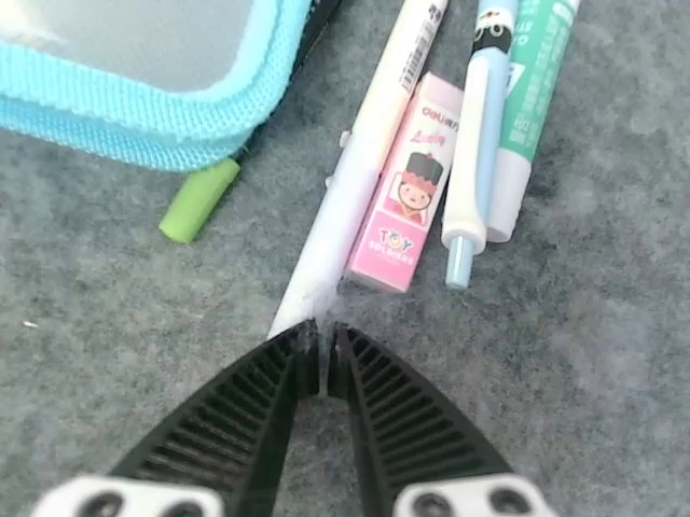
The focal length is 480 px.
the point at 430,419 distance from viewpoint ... 9 centimeters
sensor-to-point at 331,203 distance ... 13 centimeters
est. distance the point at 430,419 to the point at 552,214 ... 8 centimeters
